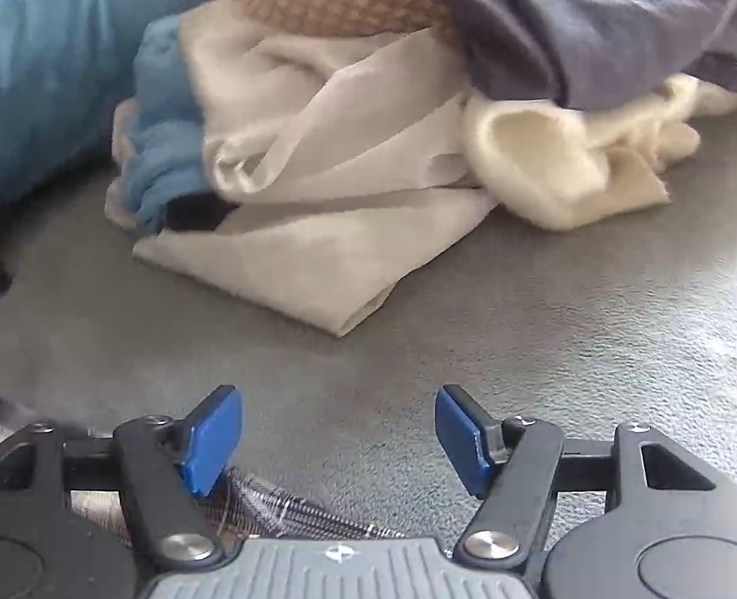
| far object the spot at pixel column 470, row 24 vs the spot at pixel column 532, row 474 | spot at pixel column 470, row 24 |
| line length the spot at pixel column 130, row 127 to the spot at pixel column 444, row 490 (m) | 0.343 |
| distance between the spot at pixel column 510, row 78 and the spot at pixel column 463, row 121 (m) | 0.035 |
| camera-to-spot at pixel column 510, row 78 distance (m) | 0.236 |
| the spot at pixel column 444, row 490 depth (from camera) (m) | 0.179 |
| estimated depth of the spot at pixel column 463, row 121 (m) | 0.259 |
